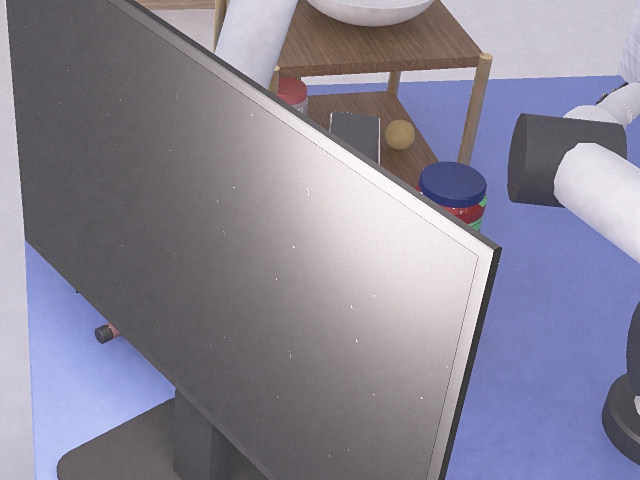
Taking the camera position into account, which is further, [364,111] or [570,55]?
[570,55]

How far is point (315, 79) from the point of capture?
11.176 feet

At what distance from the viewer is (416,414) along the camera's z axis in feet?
2.36

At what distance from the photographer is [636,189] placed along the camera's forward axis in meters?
1.09

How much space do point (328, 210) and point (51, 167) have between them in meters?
0.39

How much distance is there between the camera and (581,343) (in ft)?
4.25

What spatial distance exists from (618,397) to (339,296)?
21.62 inches

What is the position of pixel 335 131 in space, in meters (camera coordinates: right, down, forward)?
(0.022, -0.155, 1.574)

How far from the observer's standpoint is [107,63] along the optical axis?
86.7 cm

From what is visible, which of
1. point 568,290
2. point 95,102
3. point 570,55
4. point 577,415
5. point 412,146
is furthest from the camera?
point 570,55

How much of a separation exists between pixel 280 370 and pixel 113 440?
331mm

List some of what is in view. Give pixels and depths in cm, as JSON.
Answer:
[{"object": "ball", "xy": [399, 134], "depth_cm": 153.7}]

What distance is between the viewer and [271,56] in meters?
1.19

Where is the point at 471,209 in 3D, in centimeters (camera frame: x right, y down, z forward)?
(17.2, -3.5, 125.4)

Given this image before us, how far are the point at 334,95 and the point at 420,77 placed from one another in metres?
1.86

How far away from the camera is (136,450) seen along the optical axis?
1085 mm

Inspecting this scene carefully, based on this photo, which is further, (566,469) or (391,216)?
(566,469)

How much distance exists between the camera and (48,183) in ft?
3.38
